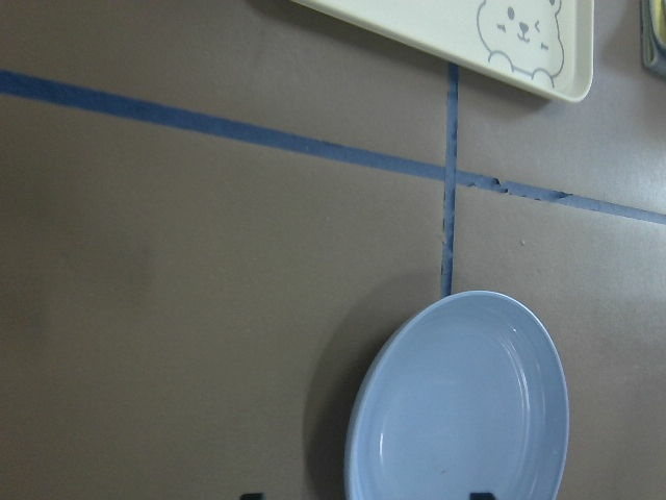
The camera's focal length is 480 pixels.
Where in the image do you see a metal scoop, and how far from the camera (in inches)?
No metal scoop in view.
closest to cam between the spot at x=275, y=300 and the spot at x=5, y=352?
spot at x=5, y=352
distance from camera to the plate at x=458, y=406? (in inches) Number only.
13.2
